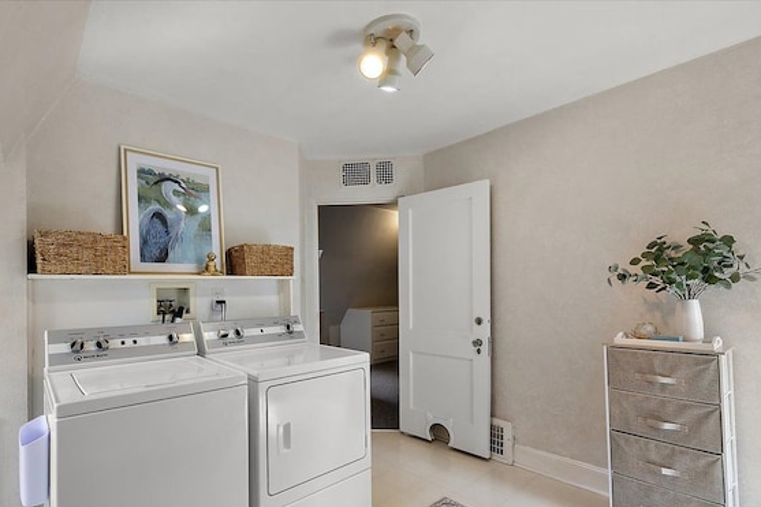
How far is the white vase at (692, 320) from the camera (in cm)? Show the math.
Endpoints: (687, 299), (692, 342)
Actual span ≈ 20.1 cm
Span in the image = sqrt((692 - 687)^2 + (342 - 299)^2) = 43 px
Focal length ≈ 400 px
Depth = focal length * actual span / span in the image = 400 * 20.1 / 43 = 187.0 cm
